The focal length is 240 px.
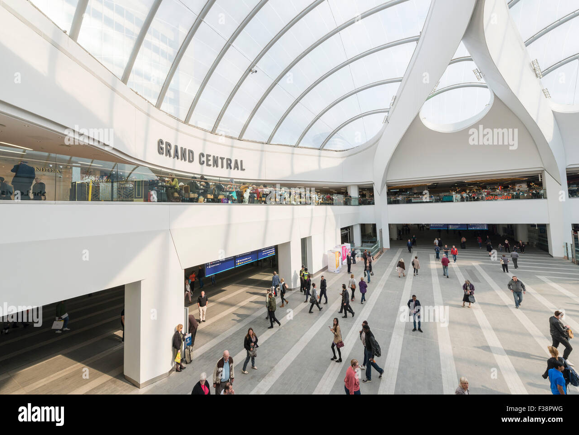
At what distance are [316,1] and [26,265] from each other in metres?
17.5

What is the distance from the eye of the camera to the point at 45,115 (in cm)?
647

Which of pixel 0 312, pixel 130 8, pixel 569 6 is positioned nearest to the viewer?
pixel 0 312

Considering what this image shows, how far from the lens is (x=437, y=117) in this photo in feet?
83.6

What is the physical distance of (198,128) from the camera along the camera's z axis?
15.5 meters

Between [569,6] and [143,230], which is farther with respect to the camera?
[569,6]

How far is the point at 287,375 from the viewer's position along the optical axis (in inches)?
241

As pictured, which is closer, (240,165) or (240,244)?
(240,244)

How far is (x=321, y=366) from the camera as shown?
6424mm

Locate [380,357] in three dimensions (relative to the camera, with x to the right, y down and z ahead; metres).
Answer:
(2.58, 3.97, 6.79)

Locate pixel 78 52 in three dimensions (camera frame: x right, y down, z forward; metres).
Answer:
(-6.63, -5.18, 7.58)

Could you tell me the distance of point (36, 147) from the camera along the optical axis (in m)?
8.60

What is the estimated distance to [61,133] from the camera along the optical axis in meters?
7.27

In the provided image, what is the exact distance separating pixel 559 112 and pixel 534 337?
2105cm

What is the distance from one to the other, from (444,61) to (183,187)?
13.6 meters

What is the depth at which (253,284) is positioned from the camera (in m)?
14.6

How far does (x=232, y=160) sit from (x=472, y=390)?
17.5 m

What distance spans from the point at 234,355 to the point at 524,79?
2114cm

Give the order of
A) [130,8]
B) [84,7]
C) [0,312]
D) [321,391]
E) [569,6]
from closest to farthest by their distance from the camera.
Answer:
[0,312]
[321,391]
[84,7]
[130,8]
[569,6]

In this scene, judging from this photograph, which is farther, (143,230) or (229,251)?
(229,251)

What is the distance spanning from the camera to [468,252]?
2091 centimetres

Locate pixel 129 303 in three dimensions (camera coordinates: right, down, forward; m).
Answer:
(-4.16, 2.23, 6.24)

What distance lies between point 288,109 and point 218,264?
16462 millimetres
